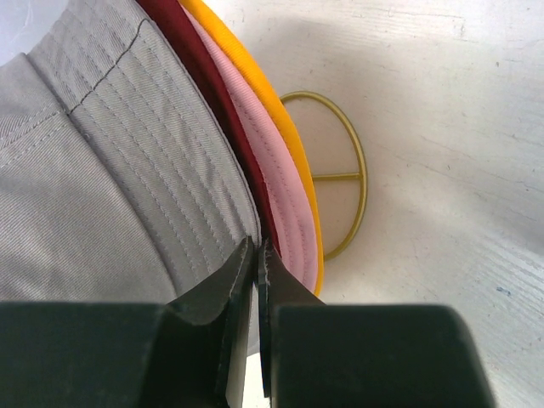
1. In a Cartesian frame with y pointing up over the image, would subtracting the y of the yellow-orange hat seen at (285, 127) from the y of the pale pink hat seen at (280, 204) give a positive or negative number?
negative
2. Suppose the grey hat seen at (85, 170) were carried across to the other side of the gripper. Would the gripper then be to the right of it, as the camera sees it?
no
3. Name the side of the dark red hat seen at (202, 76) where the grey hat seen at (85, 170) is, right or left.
left
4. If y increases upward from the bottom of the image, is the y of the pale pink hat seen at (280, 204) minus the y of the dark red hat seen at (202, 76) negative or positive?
negative
